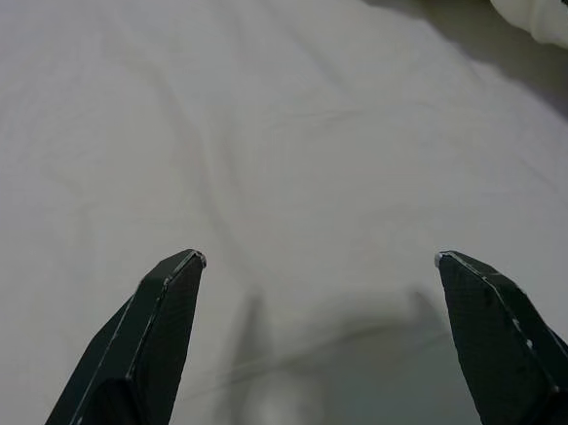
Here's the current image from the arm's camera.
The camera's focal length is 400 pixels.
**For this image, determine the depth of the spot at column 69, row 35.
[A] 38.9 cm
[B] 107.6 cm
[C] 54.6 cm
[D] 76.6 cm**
A

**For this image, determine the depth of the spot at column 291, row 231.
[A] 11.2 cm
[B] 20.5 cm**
B

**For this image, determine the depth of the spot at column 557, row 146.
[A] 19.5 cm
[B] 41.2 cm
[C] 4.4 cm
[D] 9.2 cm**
A

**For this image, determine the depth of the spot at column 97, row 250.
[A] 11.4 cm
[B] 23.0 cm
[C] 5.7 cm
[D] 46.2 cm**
B

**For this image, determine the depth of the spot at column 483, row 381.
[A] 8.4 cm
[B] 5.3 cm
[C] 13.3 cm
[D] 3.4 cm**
A

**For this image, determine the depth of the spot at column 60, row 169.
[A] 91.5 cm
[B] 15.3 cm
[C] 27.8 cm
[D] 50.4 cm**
C

